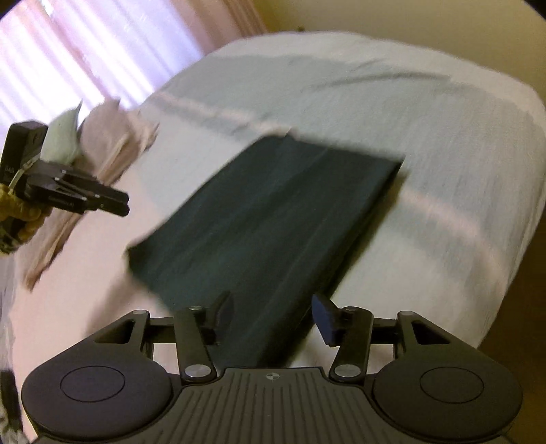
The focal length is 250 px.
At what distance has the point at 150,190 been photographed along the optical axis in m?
0.536

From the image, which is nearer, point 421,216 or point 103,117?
point 421,216

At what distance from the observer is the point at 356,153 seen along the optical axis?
0.306 meters

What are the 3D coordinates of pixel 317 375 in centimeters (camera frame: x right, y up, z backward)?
(1.3, -3.4, -5.7)

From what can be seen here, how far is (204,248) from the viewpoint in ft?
1.082

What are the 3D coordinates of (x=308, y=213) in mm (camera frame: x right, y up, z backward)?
(49, 29, -286)

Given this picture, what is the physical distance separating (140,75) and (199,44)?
0.513 m

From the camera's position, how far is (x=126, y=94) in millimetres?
1370

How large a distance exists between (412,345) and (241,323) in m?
0.207

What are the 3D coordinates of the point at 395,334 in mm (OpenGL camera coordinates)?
(47, -34, -79)

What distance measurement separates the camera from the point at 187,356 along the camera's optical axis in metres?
0.065

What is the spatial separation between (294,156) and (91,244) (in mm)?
545

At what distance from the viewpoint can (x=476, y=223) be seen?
0.655ft

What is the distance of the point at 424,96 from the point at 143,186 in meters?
0.628

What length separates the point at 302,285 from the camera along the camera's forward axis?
0.238 metres

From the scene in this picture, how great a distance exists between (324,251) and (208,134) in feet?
1.444

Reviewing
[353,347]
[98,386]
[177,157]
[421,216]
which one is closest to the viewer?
[98,386]

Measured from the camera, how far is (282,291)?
0.247 m

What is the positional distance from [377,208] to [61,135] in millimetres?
929

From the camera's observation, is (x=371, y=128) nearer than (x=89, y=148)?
Yes

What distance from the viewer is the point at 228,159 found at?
1.503 feet

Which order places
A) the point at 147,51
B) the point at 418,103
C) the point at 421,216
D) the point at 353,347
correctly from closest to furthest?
the point at 353,347 → the point at 421,216 → the point at 418,103 → the point at 147,51

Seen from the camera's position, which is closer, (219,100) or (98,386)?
(98,386)
